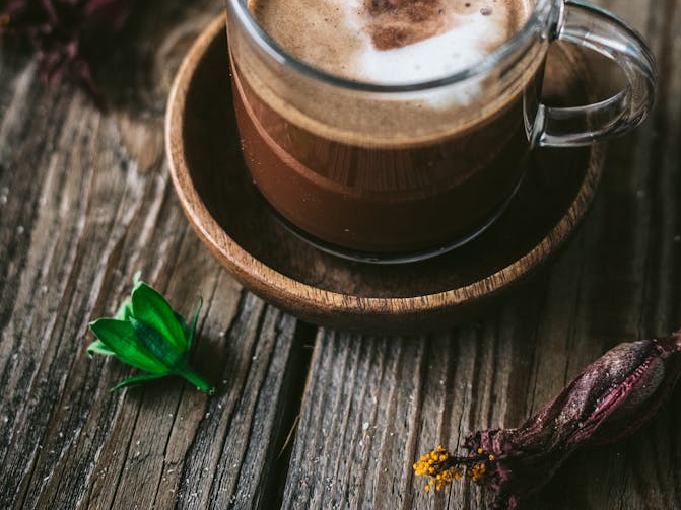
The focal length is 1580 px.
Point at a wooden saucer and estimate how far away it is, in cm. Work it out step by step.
Location: (349, 280)
Opposite edges: (176, 186), (559, 246)
Size in the image = √((559 - 176)² + (246 - 186)²) = 388 px
Real size ≈ 10.8 cm
Distance = focal length · real size / size in the image = 1580 · 10.8 / 388 = 44.0 cm
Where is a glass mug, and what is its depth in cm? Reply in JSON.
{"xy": [440, 118], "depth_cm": 40.0}
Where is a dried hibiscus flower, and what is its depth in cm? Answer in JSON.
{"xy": [568, 422], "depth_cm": 41.9}
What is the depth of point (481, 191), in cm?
42.6
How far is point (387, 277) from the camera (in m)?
0.44
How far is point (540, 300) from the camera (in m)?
0.45
